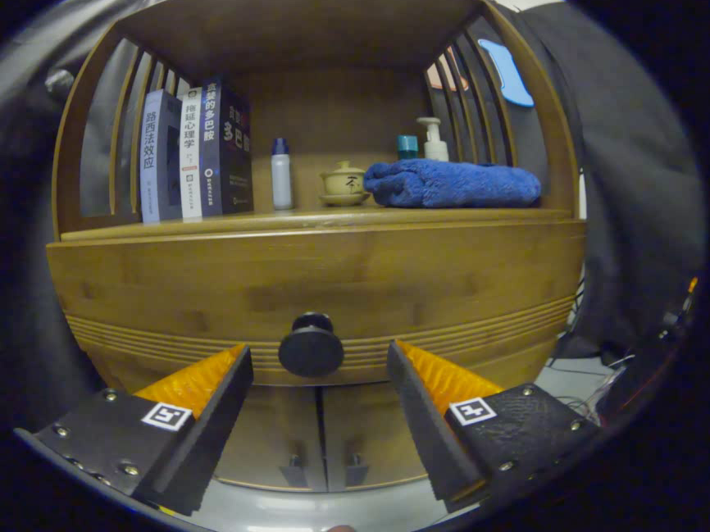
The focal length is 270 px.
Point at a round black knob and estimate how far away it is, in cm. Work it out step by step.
Position in the image: (310, 344)
Endpoints: (279, 344), (342, 344)
Apparent size = 342 - 279 = 63 px
True size ≈ 3.7 cm
Depth = focal length × true size / apparent size = 270 × 3.7 / 63 = 15.9 cm
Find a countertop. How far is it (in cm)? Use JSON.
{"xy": [316, 219], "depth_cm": 18.3}
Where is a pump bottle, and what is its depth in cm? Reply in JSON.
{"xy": [433, 139], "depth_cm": 43.1}
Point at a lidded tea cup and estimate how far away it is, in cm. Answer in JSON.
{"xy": [343, 183], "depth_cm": 41.5}
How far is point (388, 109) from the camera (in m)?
0.500
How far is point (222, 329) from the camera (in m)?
0.188
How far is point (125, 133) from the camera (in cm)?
28.6
